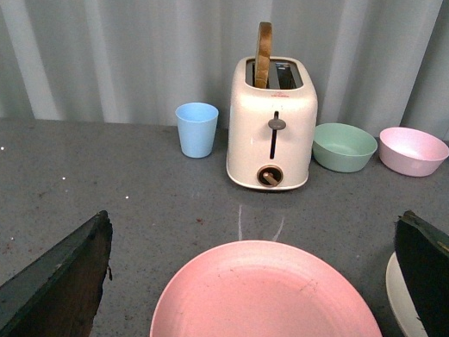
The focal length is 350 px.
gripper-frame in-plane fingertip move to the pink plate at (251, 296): 2.6 cm right; 27.8 cm down
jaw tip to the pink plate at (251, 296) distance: 33.4 cm
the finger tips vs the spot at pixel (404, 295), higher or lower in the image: higher
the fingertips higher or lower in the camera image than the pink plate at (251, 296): higher
